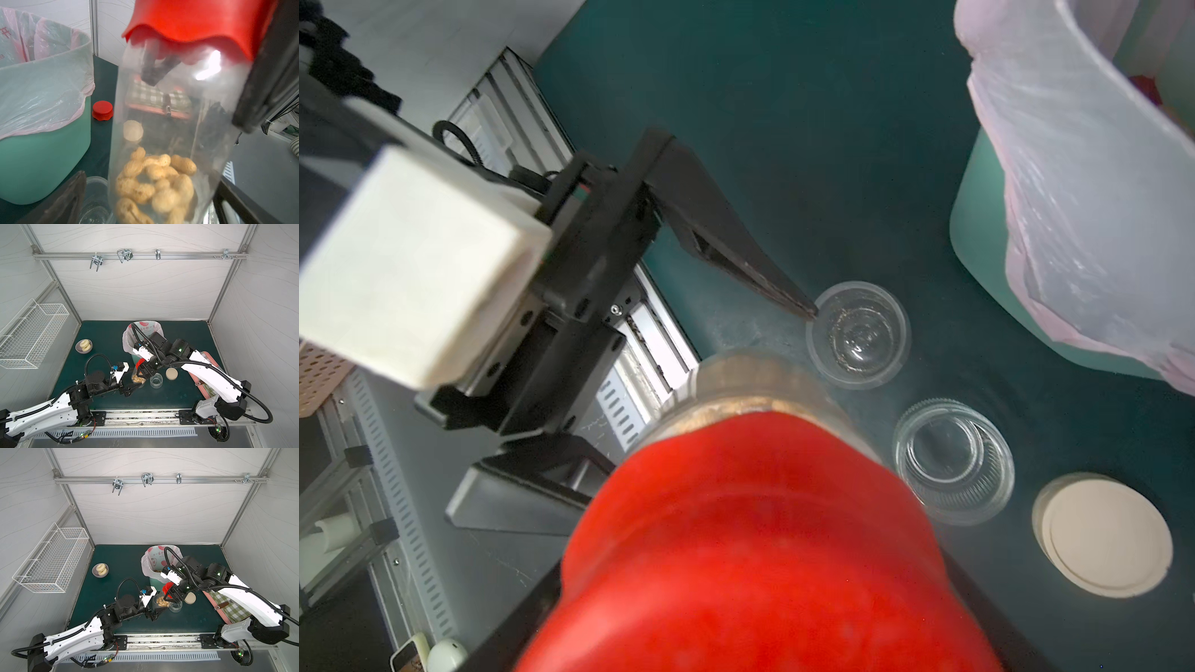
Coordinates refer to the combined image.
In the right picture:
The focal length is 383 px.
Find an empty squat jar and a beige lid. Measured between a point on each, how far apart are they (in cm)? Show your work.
Empty squat jar: pixel (954, 462), depth ≈ 33.5 cm
Beige lid: pixel (1103, 536), depth ≈ 28.7 cm
Difference in the image plane ≈ 9.3 cm
Depth difference = 33.5 - 28.7 = 4.8 cm
Distance = √(difference in the image plane² + depth difference²) = √(9.3² + 4.8²) = 10.5 cm
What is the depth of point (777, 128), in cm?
41.2
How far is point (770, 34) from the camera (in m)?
0.424
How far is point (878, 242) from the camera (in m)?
0.370
